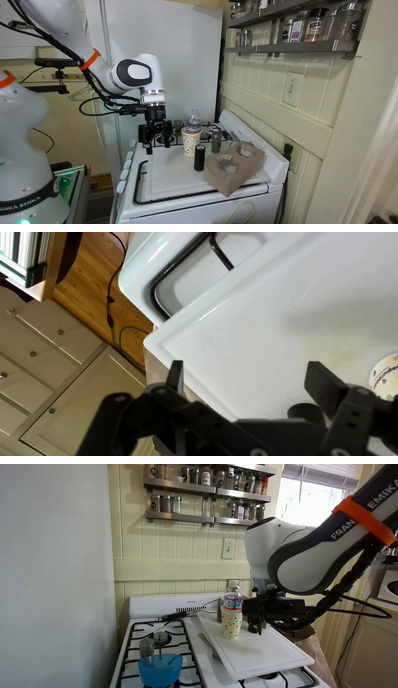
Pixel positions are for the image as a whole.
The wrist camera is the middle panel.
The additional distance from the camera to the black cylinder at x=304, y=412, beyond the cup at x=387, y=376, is 6.0 cm.
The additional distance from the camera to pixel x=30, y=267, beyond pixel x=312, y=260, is 18.1 cm.
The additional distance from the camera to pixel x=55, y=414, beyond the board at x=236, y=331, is 102.8 cm.
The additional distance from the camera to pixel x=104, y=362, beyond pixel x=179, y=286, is 134.4 cm.
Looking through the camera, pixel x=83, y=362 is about 151.7 cm away.
